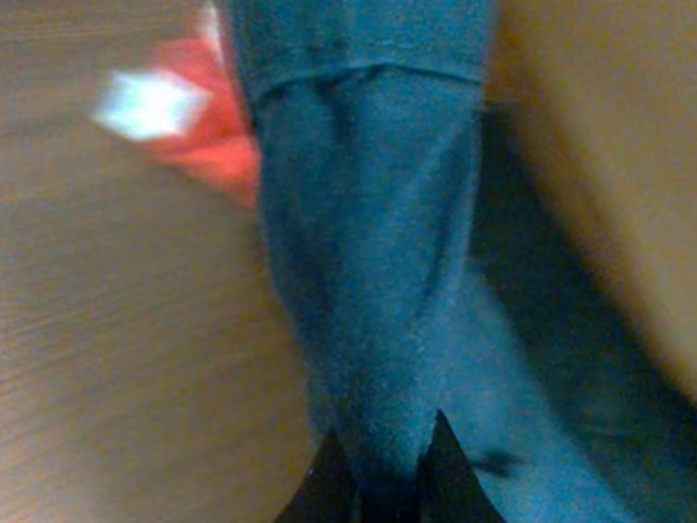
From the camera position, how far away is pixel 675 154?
35.9cm

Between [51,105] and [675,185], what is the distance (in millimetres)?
463

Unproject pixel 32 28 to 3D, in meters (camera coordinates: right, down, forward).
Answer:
(-0.204, -0.152, 0.322)

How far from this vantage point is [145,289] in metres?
0.307

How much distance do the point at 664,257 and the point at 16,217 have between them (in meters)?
0.484

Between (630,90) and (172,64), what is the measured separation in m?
0.362

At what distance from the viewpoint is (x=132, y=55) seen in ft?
1.104

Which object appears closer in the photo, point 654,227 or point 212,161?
point 212,161

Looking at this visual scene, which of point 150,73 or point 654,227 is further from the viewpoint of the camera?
point 654,227

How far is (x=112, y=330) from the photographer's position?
297mm

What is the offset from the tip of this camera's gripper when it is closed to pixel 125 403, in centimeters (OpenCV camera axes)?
(-13.9, 5.0, 19.6)

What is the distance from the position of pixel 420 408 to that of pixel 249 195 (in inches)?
10.82

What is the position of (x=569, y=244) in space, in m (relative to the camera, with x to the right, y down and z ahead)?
(0.193, -0.014, 0.394)

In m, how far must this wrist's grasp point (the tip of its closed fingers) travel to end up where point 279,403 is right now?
0.233

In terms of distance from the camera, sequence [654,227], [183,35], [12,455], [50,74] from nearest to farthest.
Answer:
[12,455]
[50,74]
[183,35]
[654,227]

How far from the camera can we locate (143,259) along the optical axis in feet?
1.019

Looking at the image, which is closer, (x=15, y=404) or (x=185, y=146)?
(x=15, y=404)

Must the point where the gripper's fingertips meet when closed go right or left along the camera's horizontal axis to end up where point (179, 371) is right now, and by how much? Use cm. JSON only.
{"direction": "left", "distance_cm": 11.2}

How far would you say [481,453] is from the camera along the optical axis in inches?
12.39

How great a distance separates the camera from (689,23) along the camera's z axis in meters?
0.323

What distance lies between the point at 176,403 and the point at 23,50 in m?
0.245

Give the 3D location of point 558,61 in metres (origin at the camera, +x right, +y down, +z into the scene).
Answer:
(0.196, -0.186, 0.421)

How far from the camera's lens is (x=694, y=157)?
0.347 meters

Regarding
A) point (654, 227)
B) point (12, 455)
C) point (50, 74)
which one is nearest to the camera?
point (12, 455)

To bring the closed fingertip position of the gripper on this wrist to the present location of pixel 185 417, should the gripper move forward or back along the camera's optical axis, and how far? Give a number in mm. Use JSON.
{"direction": "forward", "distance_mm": 203}

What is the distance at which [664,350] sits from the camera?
0.395 meters

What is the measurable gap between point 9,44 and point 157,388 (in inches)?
9.37
